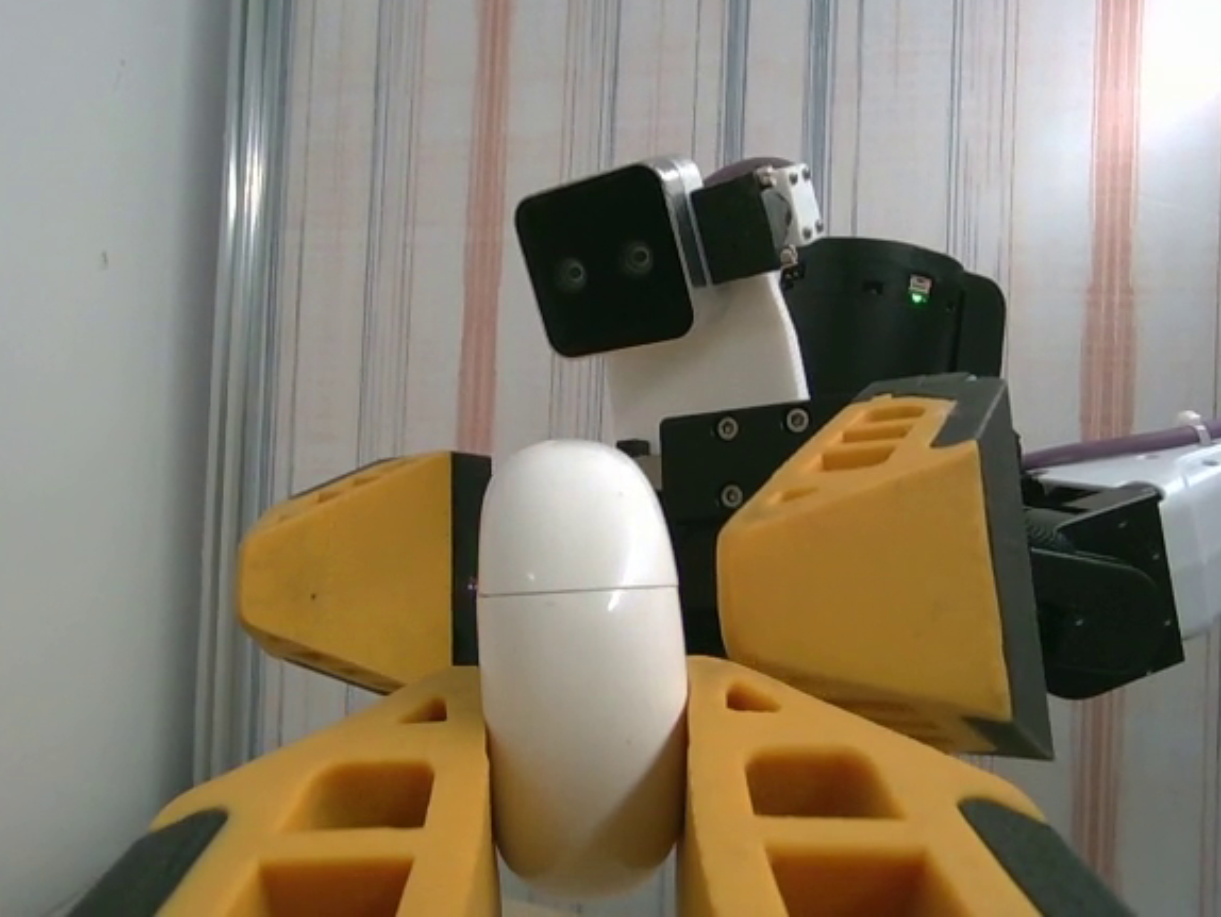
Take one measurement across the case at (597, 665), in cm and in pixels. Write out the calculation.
Real span: about 2.0 cm
Endpoints: (482, 675), (683, 658)
Span in the image = sqrt((683 - 482)^2 + (675 - 658)^2) = 202 px
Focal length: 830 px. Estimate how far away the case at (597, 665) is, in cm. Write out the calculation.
Distance = focal length * real span / span in the image = 830 * 2.0 / 202 = 8.2 cm
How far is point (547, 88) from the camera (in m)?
0.770
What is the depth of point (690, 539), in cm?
18.5
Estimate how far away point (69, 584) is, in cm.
72.4
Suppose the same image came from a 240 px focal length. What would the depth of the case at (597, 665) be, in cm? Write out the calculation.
Distance = focal length * real span / span in the image = 240 * 2.0 / 202 = 2.4 cm
